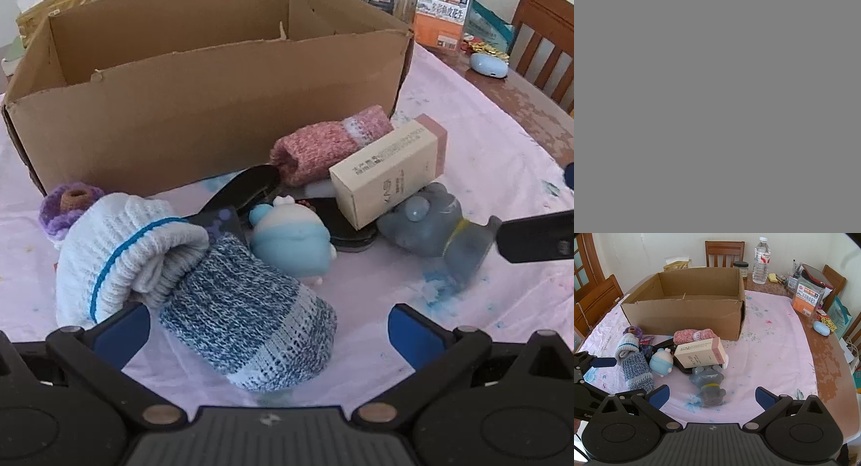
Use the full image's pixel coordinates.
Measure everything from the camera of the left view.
Question: Tell me the distance from the camera to the pink sock roll located at 323,149. Give it in centimetres. Just the number.
Answer: 21.8

Question: the depth at the pale blue round toy located at 290,242 in centimetres? Just the number.
Answer: 18.9

Question: camera to the cream carton located at 387,178 longer than camera to the grey-white sock located at 111,252?
Answer: yes

